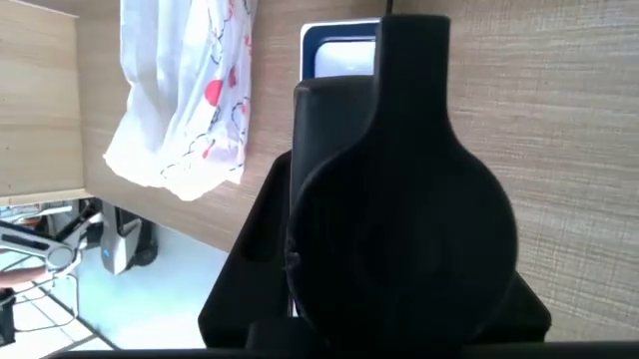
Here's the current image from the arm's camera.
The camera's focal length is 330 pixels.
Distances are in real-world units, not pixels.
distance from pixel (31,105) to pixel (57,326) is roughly 276.3 cm
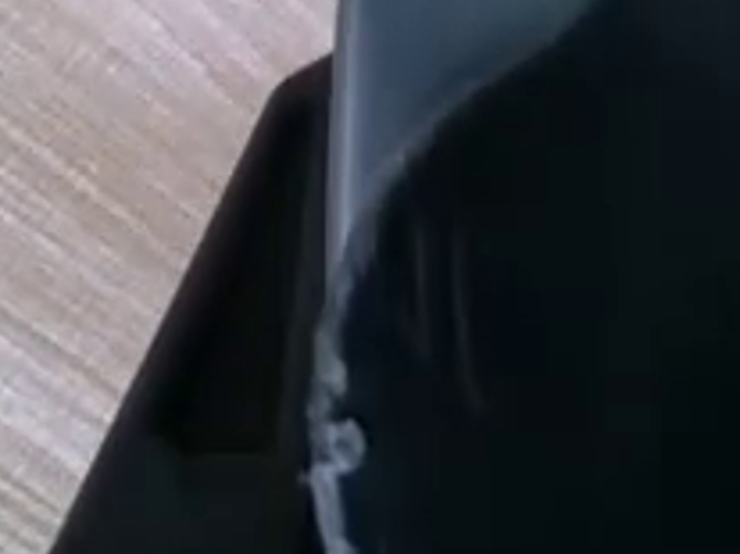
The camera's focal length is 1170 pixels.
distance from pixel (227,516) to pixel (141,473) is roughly 0.7 cm
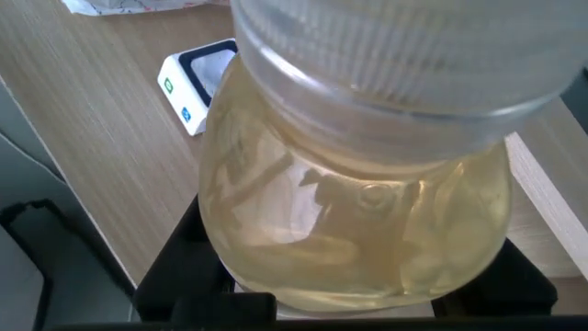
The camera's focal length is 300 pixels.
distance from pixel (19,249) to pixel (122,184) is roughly 75.4 cm
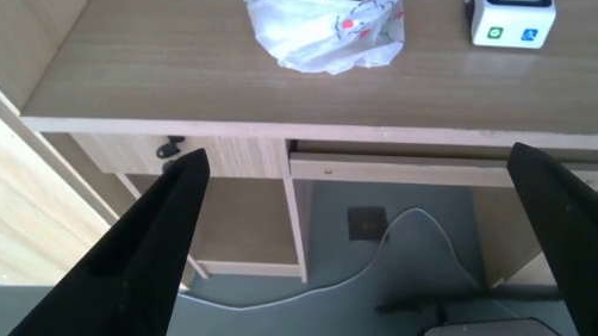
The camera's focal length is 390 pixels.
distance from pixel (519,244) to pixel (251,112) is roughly 73.4 cm
